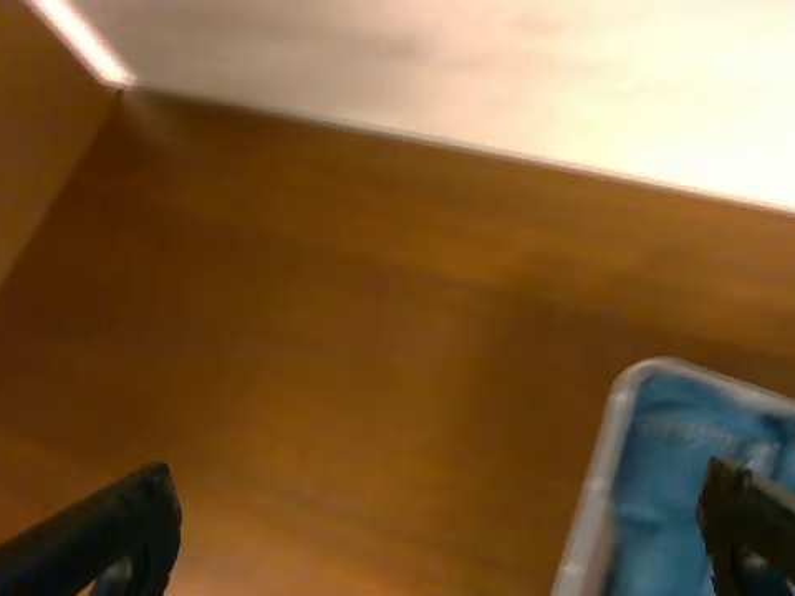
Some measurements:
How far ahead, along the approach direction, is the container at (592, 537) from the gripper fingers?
152 millimetres
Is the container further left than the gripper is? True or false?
false
